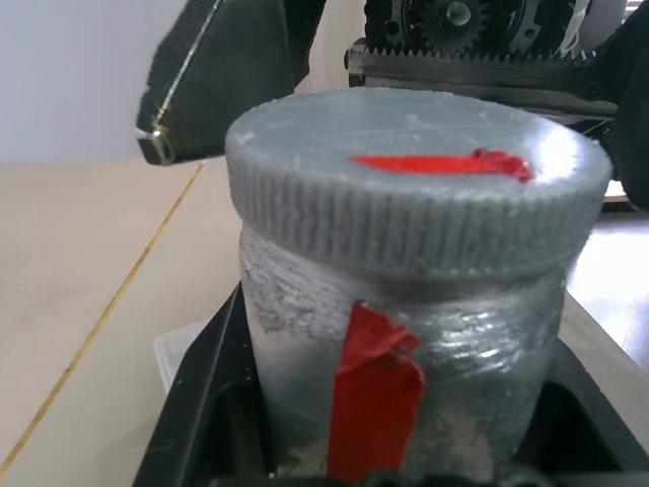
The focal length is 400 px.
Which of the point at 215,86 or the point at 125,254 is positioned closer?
the point at 215,86

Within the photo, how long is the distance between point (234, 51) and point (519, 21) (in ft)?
0.21

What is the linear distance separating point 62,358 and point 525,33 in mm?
302

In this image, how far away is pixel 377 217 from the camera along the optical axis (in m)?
0.05

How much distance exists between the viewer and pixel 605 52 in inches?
2.90

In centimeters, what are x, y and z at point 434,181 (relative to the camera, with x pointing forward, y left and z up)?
(5.0, -1.4, 0.8)

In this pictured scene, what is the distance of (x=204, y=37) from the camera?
0.06 m

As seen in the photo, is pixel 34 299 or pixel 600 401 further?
pixel 34 299

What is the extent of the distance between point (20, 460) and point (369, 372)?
0.24 m

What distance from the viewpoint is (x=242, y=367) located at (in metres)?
0.06

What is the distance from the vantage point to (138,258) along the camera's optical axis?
358 mm

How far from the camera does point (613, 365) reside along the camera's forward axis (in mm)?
230

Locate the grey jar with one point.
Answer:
(487,346)

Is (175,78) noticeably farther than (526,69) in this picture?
No

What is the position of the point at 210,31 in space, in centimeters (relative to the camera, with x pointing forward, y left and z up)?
(6.1, 1.8, 3.3)

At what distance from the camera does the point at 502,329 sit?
2.11 inches

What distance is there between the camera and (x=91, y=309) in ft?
0.99

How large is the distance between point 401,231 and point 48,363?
291mm
